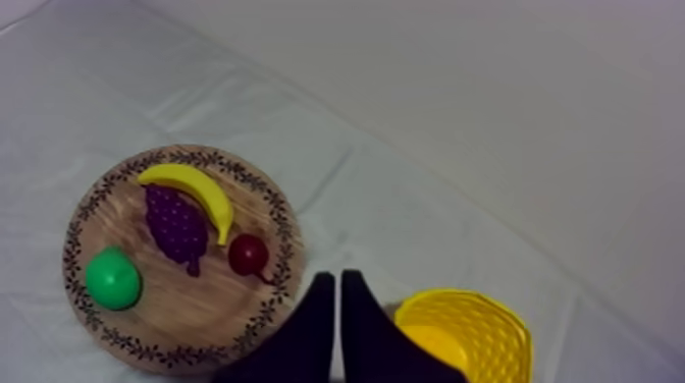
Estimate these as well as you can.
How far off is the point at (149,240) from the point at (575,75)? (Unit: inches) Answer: 22.0in.
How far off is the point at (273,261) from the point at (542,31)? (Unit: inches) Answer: 16.8in.
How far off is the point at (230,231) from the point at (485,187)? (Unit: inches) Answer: 14.8in.
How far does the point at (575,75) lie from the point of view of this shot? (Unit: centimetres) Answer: 41.6cm.
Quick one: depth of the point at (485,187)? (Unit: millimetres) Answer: 585mm.
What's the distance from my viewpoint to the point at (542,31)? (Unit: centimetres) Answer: 40.6cm.
